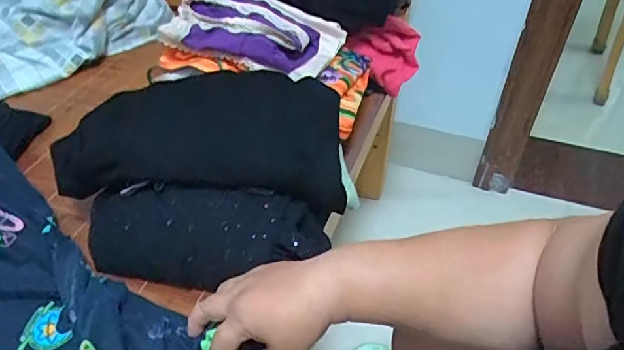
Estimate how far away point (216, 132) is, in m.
0.528
